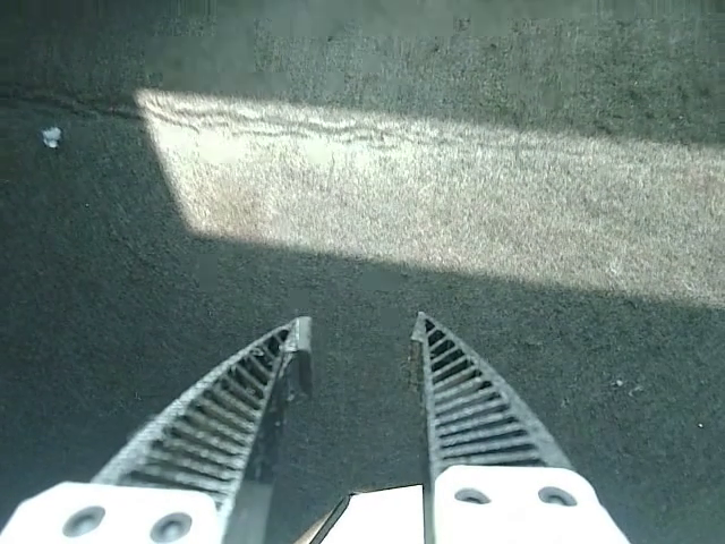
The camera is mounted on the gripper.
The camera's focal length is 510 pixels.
the spot at pixel (120, 312) depth ... 301 millimetres
distance between the spot at pixel (696, 338) and the spot at pixel (696, 265) ... 40 millimetres
farther-by the spot at pixel (216, 26) vs the spot at pixel (696, 338) ... 56 millimetres
measured depth of the spot at pixel (186, 122) ... 322 millimetres
sensor-to-spot at pixel (696, 265) distance ... 287 millimetres
direct distance the spot at pixel (636, 401)–the spot at pixel (216, 26) ... 334 millimetres
the spot at pixel (122, 346) distance from lens ... 298 millimetres
